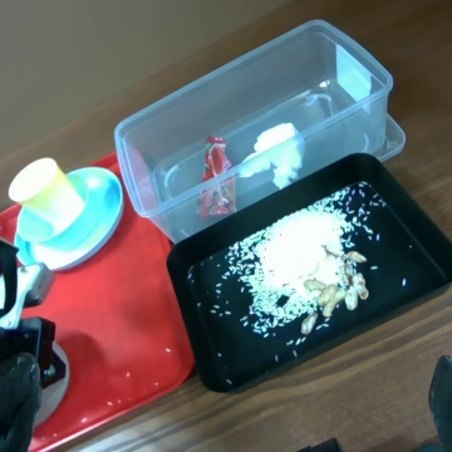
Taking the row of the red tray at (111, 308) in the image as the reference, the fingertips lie below it.
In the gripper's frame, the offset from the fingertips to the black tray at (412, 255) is 18.1 cm to the right, 13.2 cm down and 29.7 cm forward.
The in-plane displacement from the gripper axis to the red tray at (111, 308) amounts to 15.6 cm to the left and 23.3 cm down.
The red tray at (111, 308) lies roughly 44.4 cm from the fingertips.
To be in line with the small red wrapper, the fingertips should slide 2.2 cm to the left.
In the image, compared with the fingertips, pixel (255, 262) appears higher.
